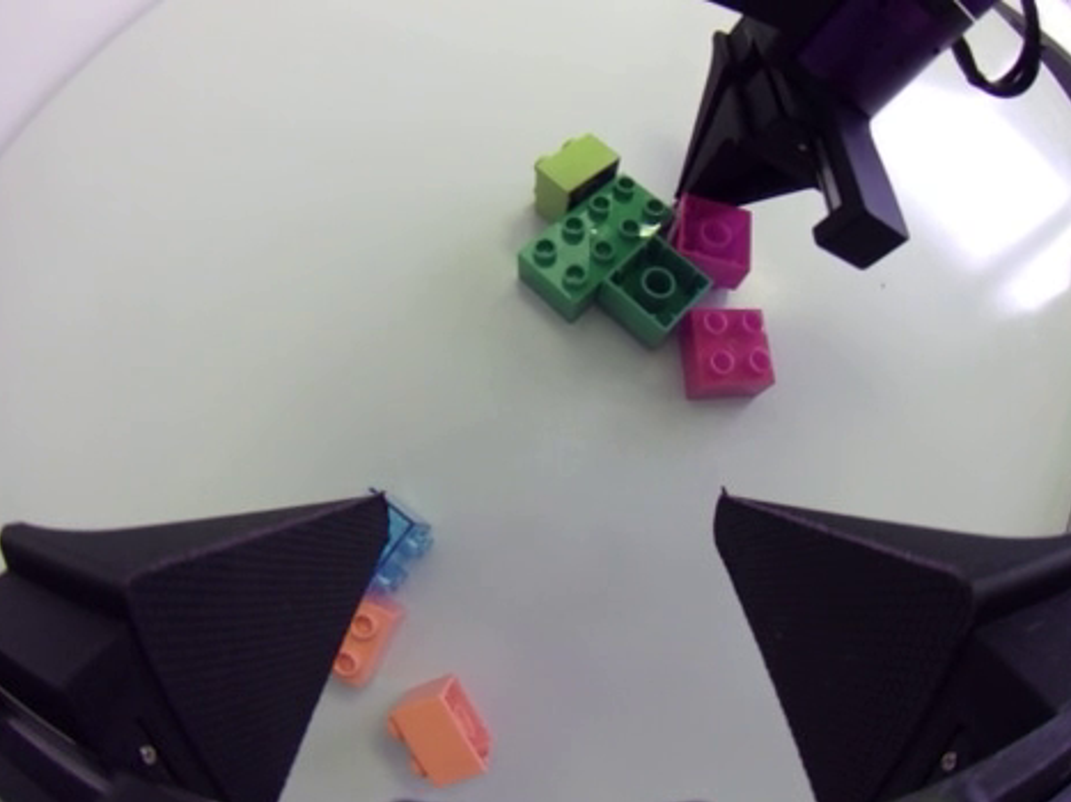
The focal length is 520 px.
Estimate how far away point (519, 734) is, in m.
0.159
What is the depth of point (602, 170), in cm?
20.0
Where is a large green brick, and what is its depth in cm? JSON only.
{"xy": [574, 255], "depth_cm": 20.0}
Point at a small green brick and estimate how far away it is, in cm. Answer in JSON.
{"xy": [654, 287], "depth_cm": 20.3}
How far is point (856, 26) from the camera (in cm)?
11.0
